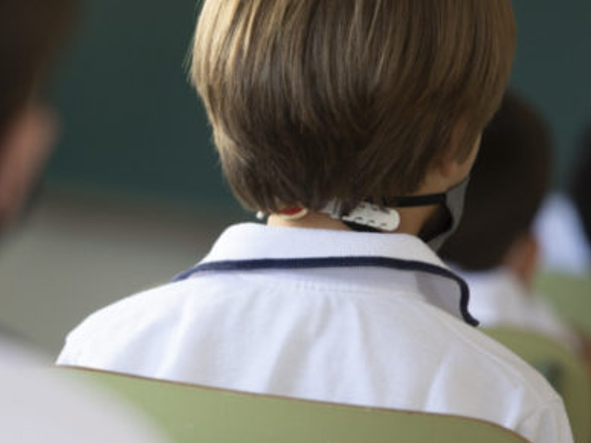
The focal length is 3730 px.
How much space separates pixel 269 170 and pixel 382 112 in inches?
6.4

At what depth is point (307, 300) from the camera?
10.5ft

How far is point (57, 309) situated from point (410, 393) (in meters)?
8.07

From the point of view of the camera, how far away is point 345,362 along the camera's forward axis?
315 cm

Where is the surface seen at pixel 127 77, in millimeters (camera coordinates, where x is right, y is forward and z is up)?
(-483, 10734, 415)

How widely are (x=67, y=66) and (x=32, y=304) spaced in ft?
2.72

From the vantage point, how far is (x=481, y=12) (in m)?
3.45

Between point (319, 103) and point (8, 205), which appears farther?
point (319, 103)

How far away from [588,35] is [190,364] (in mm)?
7092

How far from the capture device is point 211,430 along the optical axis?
278cm

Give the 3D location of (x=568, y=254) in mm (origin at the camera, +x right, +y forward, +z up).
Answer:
(605, 8304, -73)

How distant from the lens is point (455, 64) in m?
3.41

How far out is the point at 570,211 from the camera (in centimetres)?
806

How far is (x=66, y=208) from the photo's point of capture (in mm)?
10961

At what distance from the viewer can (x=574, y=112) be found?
1026 centimetres

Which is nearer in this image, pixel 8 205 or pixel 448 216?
pixel 8 205

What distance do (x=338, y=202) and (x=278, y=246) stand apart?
0.92 ft

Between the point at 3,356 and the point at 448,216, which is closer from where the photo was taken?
the point at 3,356

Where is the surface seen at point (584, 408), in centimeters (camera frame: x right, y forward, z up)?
(34, 442, -22)

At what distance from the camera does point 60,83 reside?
10.9 m

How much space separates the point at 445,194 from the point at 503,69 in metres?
0.14
